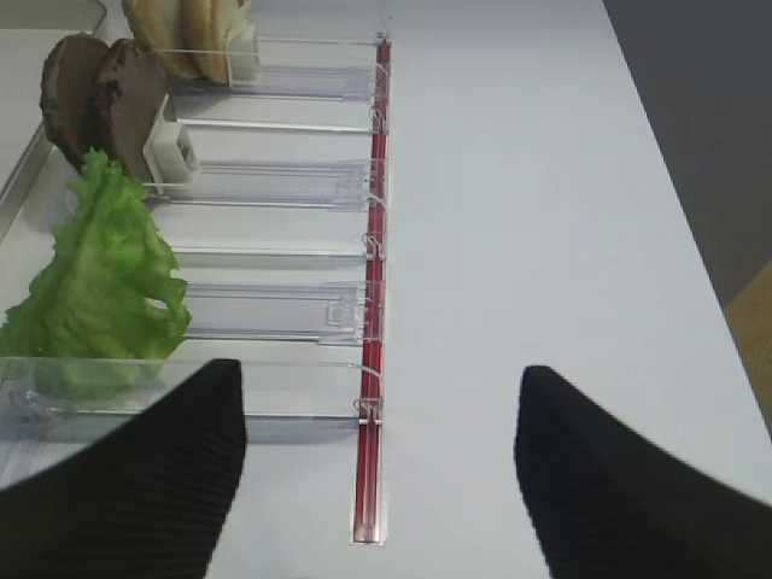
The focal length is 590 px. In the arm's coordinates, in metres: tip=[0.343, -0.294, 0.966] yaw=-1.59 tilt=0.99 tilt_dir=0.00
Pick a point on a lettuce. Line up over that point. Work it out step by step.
Lettuce: pixel (103, 285)
Going straight down, the gripper lands at: (396, 552)
Error right in the image: about -0.130 m
Error up in the image: about 0.099 m
Image right, in the arm's axes = (cos(yaw), sin(yaw)) = (cos(-1.59), sin(-1.59)) = (-0.019, -1.000)
Image up, in the arm's axes = (-sin(yaw), cos(yaw)) = (1.000, -0.019)
Move = error right * image right + error up * image up = -0.130 * (-0.019, -1.000) + 0.099 * (1.000, -0.019) = (0.101, 0.128) m
New position = tip + move = (0.343, -0.294) + (0.101, 0.128) = (0.444, -0.166) m
Length of the move = sqrt(0.101^2 + 0.128^2) = 0.163 m
Lined up to begin with (within 0.02 m)? 0.163 >= 0.02, so no
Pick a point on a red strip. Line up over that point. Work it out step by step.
Red strip: pixel (368, 362)
Going straight down, the gripper lands at: (396, 552)
Error right in the image: about -0.014 m
Error up in the image: about 0.093 m
Image right, in the arm's axes = (cos(yaw), sin(yaw)) = (cos(-1.59), sin(-1.59)) = (-0.019, -1.000)
Image up, in the arm's axes = (-sin(yaw), cos(yaw)) = (1.000, -0.019)
Move = error right * image right + error up * image up = -0.014 * (-0.019, -1.000) + 0.093 * (1.000, -0.019) = (0.093, 0.012) m
New position = tip + move = (0.343, -0.294) + (0.093, 0.012) = (0.436, -0.282) m
Length of the move = sqrt(0.093^2 + 0.012^2) = 0.094 m
Lined up to begin with (within 0.02 m)? 0.094 >= 0.02, so no
